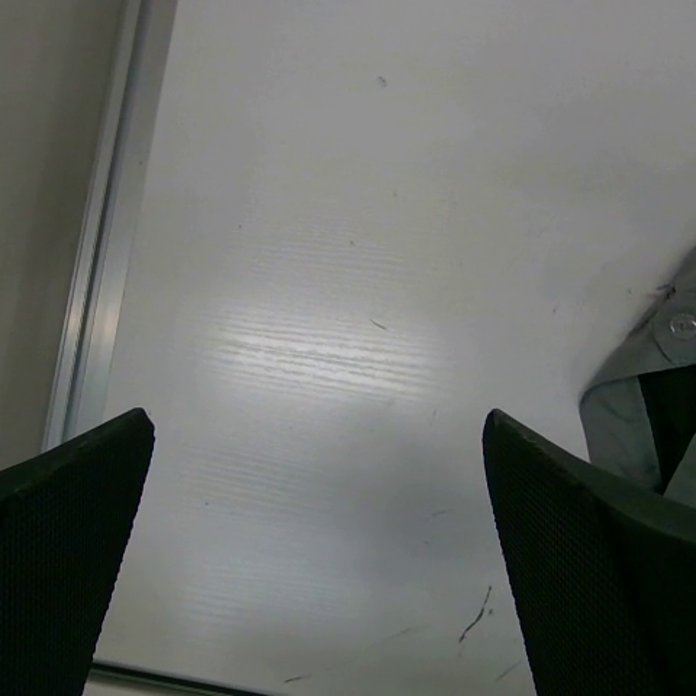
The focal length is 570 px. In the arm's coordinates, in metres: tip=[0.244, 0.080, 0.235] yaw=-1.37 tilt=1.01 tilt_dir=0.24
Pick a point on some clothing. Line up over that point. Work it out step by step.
Clothing: pixel (692, 406)
Spot straight below the gripper: (347, 422)
Error right in the picture ~ 0.216 m
Error up in the picture ~ 0.012 m
Picture right, in the arm's axes = (cos(yaw), sin(yaw)) = (cos(-1.37), sin(-1.37)) = (0.199, -0.980)
Picture up, in the arm's axes = (-sin(yaw), cos(yaw)) = (0.980, 0.199)
Move = error right * picture right + error up * picture up = 0.216 * (0.199, -0.980) + 0.012 * (0.980, 0.199) = (0.055, -0.209) m
New position = tip + move = (0.244, 0.080) + (0.055, -0.209) = (0.299, -0.129) m
Distance to move = sqrt(0.055**2 + (-0.209)**2) = 0.216 m
Already lined up (within 0.02 m)? 0.216 >= 0.02, so no
